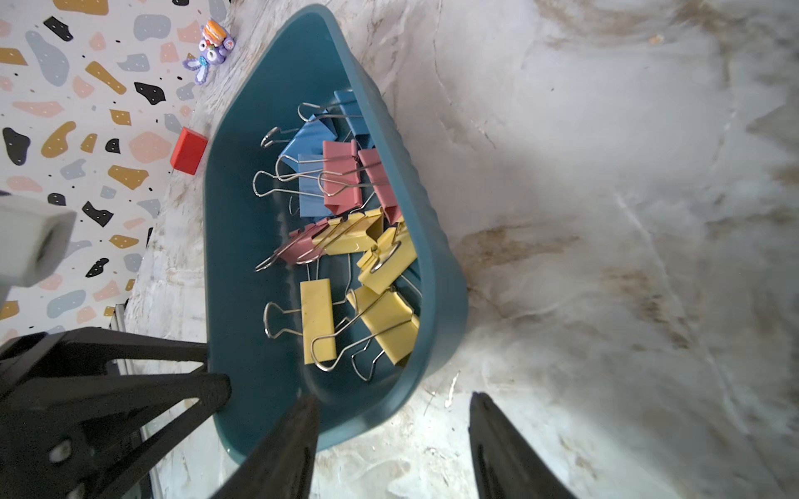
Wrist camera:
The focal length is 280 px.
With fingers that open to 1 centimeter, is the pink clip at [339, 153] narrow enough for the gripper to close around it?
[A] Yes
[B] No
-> [B] No
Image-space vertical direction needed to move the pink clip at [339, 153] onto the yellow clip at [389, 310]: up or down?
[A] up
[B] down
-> [B] down
